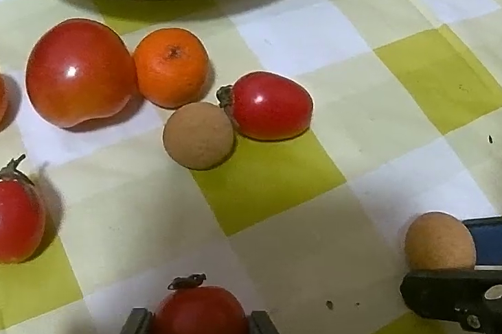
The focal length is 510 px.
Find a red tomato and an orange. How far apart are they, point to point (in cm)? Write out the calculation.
Red tomato: pixel (7, 217), depth ≈ 16.1 cm
Orange: pixel (171, 59), depth ≈ 19.6 cm
Offset in the image plane ≈ 8.0 cm
Depth offset = 19.6 − 16.1 = 3.5 cm
Straight-line distance = √(offset in the image plane² + depth offset²) = √(8.0² + 3.5²) = 8.7 cm
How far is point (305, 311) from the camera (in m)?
0.176
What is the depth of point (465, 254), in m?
0.165
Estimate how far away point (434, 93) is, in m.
0.225
